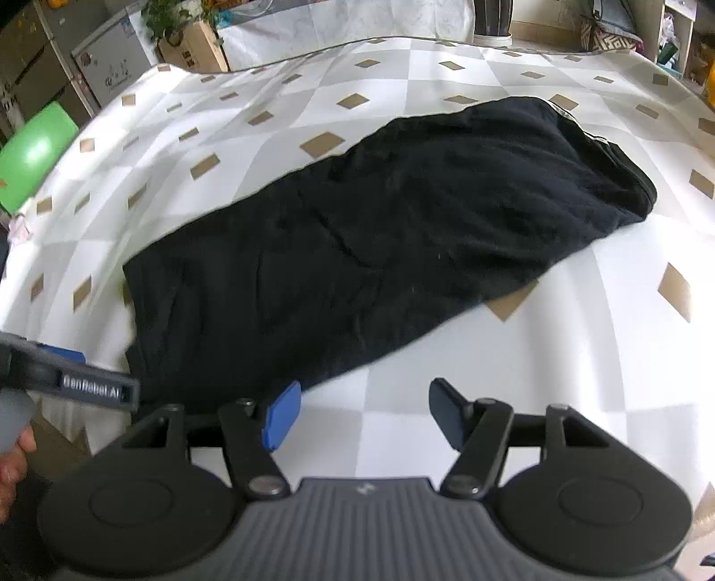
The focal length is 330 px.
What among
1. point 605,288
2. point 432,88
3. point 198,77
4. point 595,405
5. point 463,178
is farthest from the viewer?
point 198,77

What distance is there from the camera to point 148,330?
25.2cm

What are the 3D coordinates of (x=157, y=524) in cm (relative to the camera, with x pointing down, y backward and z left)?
(3.6, -3.9, 3.5)

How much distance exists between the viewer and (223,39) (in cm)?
113.1

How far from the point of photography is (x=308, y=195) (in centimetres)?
29.6

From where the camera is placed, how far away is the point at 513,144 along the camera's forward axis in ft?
0.88

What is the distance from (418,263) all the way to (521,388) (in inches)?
4.25

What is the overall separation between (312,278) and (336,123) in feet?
0.85

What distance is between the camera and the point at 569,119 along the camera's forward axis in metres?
0.27

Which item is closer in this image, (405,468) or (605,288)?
(405,468)

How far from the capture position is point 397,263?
23.1 centimetres

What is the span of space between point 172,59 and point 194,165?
1481mm

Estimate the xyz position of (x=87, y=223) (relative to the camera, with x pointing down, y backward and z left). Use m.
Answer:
(-0.148, -0.413, 0.480)

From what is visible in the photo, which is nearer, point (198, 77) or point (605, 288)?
point (605, 288)

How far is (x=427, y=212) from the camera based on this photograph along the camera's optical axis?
24.1cm

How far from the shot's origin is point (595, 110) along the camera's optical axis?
1.174ft

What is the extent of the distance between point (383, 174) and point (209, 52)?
1620 mm
